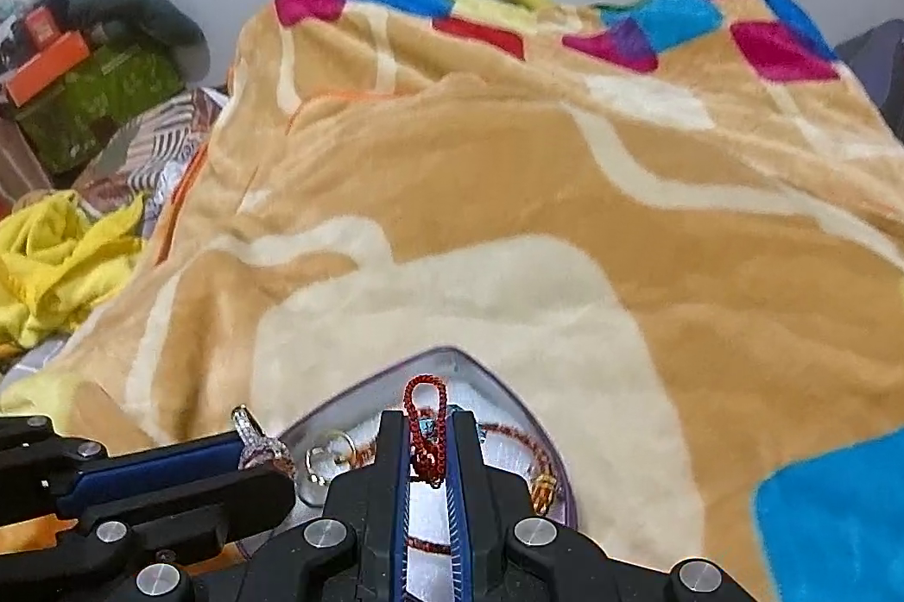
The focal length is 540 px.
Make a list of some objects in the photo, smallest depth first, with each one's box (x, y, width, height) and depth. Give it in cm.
orange box: [23, 7, 40, 44]; 108.4 cm
orange box: [5, 31, 86, 76]; 116.9 cm
green box: [14, 39, 171, 137]; 131.6 cm

